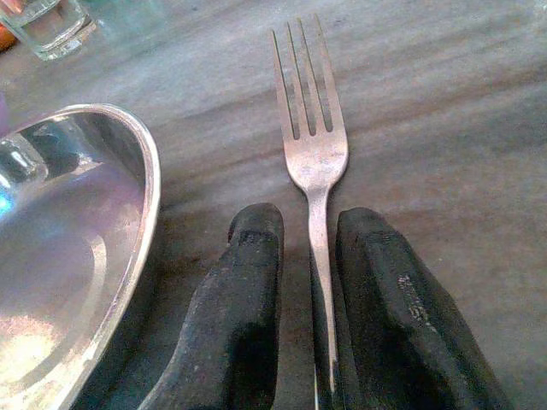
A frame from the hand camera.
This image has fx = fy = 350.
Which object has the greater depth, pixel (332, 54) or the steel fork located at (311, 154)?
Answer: pixel (332, 54)
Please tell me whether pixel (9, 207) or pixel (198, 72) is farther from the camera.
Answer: pixel (198, 72)
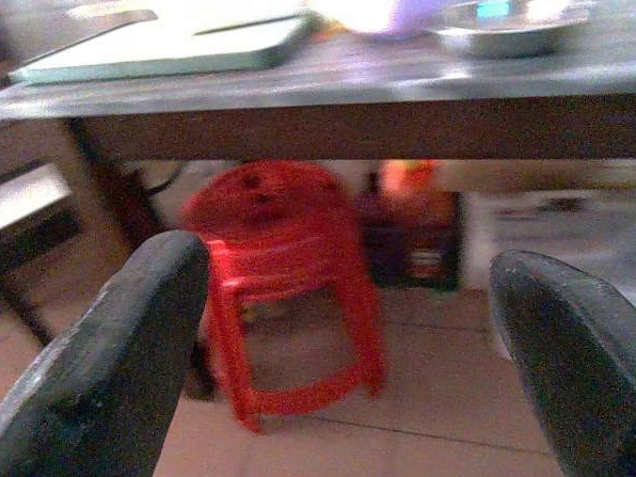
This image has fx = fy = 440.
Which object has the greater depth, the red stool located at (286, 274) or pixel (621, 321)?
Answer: the red stool located at (286, 274)
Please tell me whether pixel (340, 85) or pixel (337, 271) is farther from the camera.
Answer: pixel (337, 271)
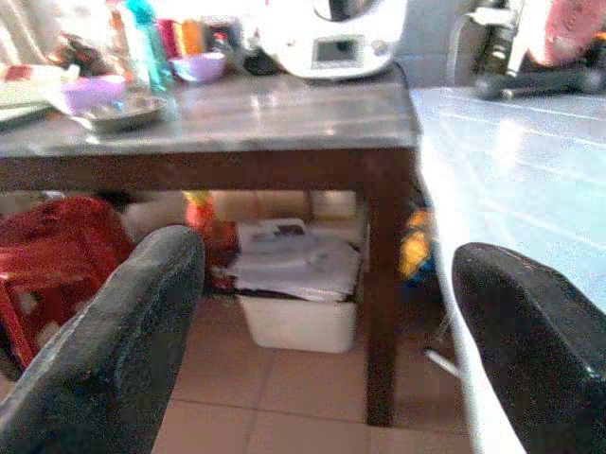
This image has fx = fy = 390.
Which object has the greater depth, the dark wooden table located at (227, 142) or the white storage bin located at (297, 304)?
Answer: the white storage bin
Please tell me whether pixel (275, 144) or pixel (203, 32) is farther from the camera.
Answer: pixel (203, 32)
